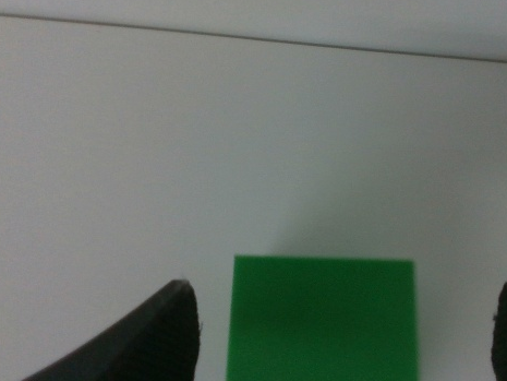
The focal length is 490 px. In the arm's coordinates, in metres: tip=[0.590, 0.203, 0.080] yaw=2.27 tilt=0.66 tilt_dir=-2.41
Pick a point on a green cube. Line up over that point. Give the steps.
Green cube: pixel (324, 318)
Going straight down, the gripper lands at: (343, 320)
Error right in the image ≈ -0.006 m
Error up in the image ≈ 0.000 m
Image right, in the arm's axes = (cos(yaw), sin(yaw)) = (cos(2.27), sin(2.27)) = (-0.644, 0.765)
Image up, in the arm's axes = (-sin(yaw), cos(yaw)) = (-0.765, -0.644)
Move = error right · image right + error up · image up = -0.006 · (-0.644, 0.765) + 0.000 · (-0.765, -0.644) = (0.004, -0.005) m
Goal = tip + move = (0.590, 0.203) + (0.004, -0.005) = (0.594, 0.198) m
Length of the move = √(0.004² + (-0.005)²) = 0.006 m
Lined up already (within 0.02 m)? 0.006 < 0.02, so yes
